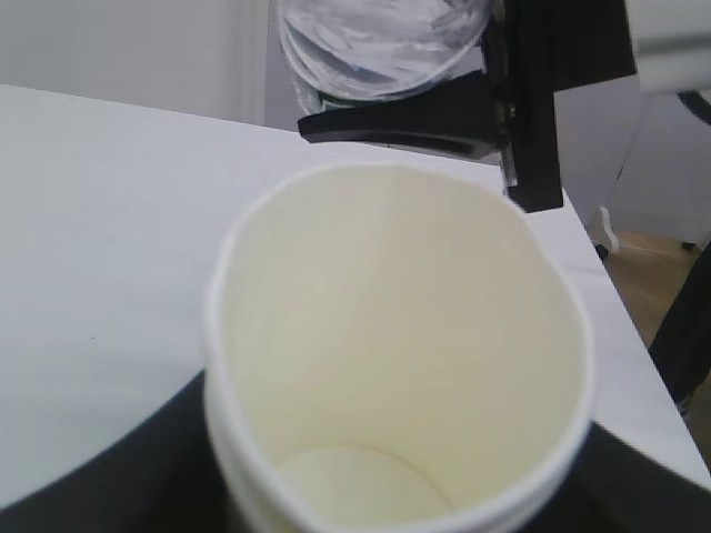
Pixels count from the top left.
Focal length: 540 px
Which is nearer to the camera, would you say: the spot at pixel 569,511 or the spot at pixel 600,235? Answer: Between the spot at pixel 569,511 and the spot at pixel 600,235, the lens is nearest to the spot at pixel 569,511.
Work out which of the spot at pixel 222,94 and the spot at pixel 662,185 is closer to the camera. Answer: Of the spot at pixel 222,94 and the spot at pixel 662,185, the lower depth value goes to the spot at pixel 222,94.
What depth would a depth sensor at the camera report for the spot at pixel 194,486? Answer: The photo places the spot at pixel 194,486 at a depth of 8.0 cm.
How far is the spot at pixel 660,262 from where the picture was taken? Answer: The depth of the spot at pixel 660,262 is 167.7 cm.
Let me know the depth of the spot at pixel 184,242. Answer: The spot at pixel 184,242 lies at roughly 32.3 cm from the camera.
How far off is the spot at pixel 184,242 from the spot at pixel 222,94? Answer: The Euclidean distance from the spot at pixel 222,94 to the spot at pixel 184,242 measures 94.7 cm.
